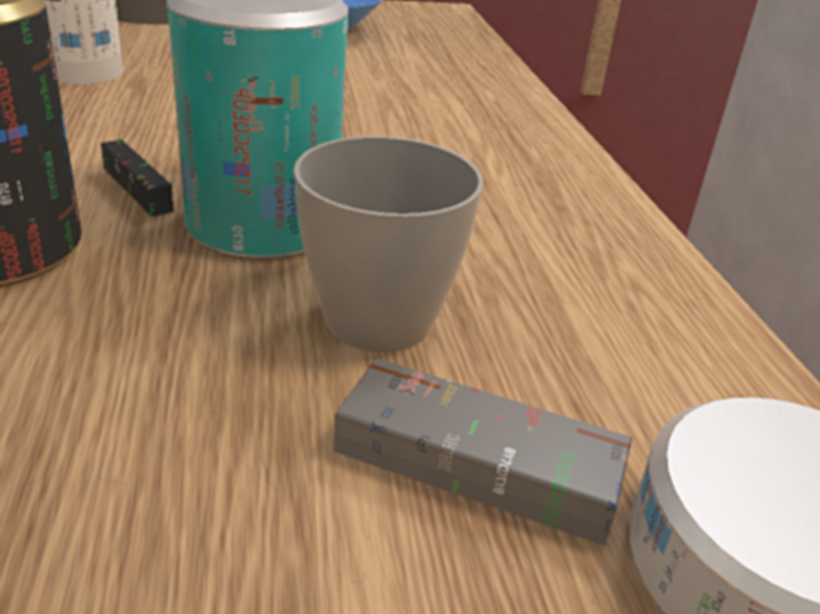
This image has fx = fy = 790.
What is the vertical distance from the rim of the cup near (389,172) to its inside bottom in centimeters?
roughly 6 cm
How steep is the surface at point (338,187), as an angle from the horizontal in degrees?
roughly 82 degrees
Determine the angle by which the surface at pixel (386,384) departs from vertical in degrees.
roughly 90 degrees
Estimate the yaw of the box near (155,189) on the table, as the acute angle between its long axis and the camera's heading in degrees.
roughly 41 degrees
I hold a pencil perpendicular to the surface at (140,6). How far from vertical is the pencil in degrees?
roughly 90 degrees
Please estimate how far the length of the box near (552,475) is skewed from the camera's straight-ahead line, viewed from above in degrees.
roughly 72 degrees
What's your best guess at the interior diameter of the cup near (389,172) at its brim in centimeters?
roughly 7 cm
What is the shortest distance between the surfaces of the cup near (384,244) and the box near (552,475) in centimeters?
roughly 2 cm
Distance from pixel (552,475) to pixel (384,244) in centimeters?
roughly 9 cm
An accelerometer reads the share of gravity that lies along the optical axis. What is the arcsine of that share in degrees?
roughly 34 degrees
